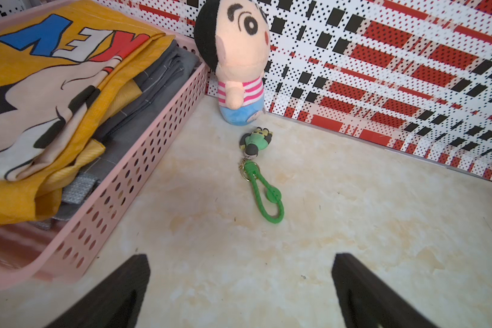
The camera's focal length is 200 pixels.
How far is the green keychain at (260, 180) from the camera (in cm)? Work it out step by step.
Actual size ≈ 13.0 cm
Opposite edges: (253, 131), (266, 219)
Apparent size = sqrt((266 - 253)^2 + (219 - 131)^2) = 89 px
Distance = focal length * actual size / apparent size = 200 * 13.0 / 89 = 29.2 cm
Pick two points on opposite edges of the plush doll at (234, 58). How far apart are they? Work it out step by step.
Actual size ≈ 8.6 cm
Opposite edges: (210, 68), (269, 46)
Apparent size = sqrt((269 - 210)^2 + (68 - 46)^2) = 63 px
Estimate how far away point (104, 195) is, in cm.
17.8
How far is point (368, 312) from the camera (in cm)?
7.3
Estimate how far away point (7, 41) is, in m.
0.235
